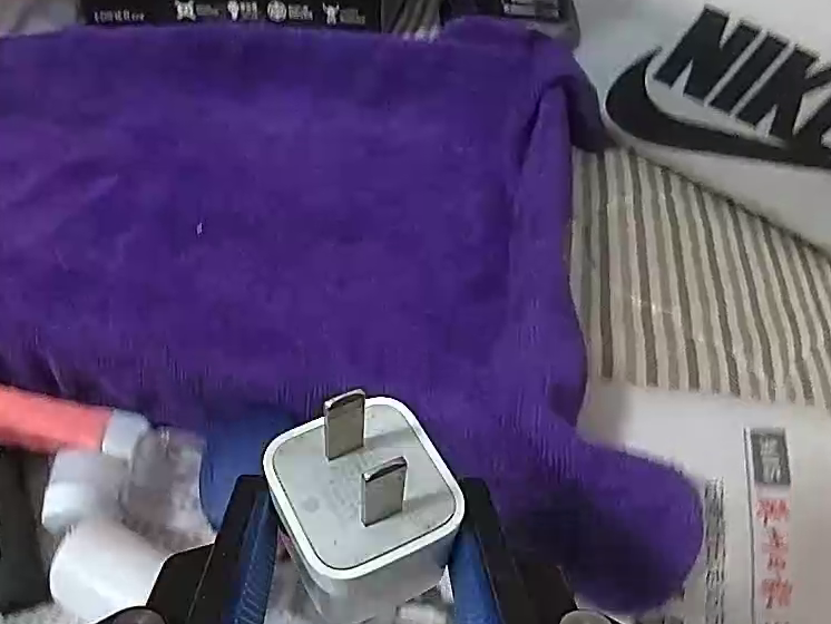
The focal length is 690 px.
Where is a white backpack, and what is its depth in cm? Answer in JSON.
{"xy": [821, 13], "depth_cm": 19.4}
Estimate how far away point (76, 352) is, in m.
0.185
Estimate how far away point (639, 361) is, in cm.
21.9
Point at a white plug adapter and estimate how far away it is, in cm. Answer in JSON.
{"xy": [369, 501], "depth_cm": 9.5}
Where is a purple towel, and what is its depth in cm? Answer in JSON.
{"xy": [177, 225], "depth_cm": 26.7}
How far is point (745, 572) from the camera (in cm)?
16.0
